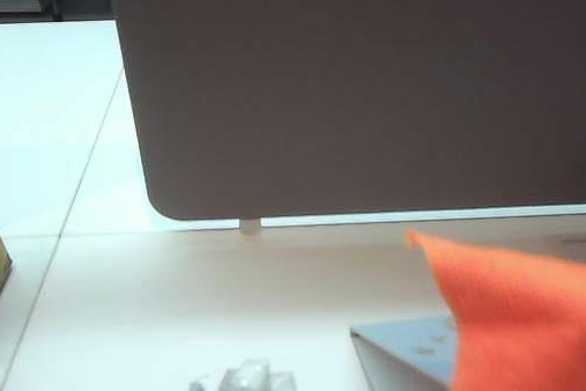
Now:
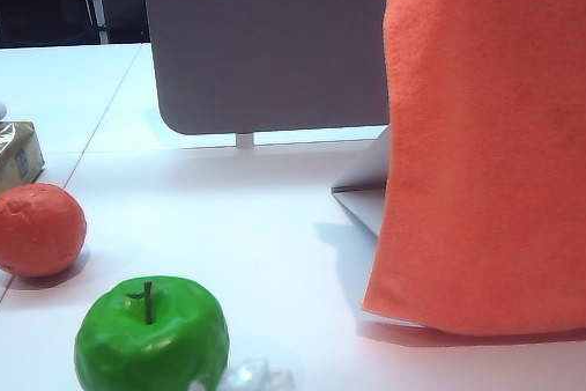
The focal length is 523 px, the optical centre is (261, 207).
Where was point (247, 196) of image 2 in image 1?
[249, 334]
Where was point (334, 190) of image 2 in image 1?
[354, 334]
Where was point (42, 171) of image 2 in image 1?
[8, 275]
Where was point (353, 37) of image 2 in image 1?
[386, 120]
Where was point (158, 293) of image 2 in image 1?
out of view
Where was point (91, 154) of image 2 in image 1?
[69, 238]
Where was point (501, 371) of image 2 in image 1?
out of view
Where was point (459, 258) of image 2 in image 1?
out of view
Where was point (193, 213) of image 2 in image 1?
[182, 368]
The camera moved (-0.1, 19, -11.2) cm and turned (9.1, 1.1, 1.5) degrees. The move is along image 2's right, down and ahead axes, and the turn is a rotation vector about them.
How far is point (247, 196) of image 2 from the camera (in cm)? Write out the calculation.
Match in image 1: (249, 334)
Lens distortion: small
With the camera's turn undone = (249, 334) rotated by (-9.1, -1.1, -1.5) degrees = (243, 427)
Disparity in y = 427 - 196 = 231 px
Pixels from centre = 427 - 207 = 220 px
Depth = (focal length · move down - pixels from centre · move ahead) / disparity = (523 · 19 - 220 · (-11.2)) / 231 = (9937 - (-2464)) / 231 = 12401 / 231 = 53.7 cm
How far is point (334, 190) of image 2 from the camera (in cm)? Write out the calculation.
Match in image 1: (354, 334)
Lens distortion: small
With the camera's turn undone = (354, 334) rotated by (-9.1, -1.1, -1.5) degrees = (353, 423)
Disparity in y = 423 - 190 = 233 px
Pixels from centre = 423 - 207 = 216 px
Depth = (focal length · move down - pixels from centre · move ahead) / disparity = (523 · 19 - 216 · (-11.2)) / 233 = (9937 - (-2419.2)) / 233 = 12356.2 / 233 = 53.0 cm
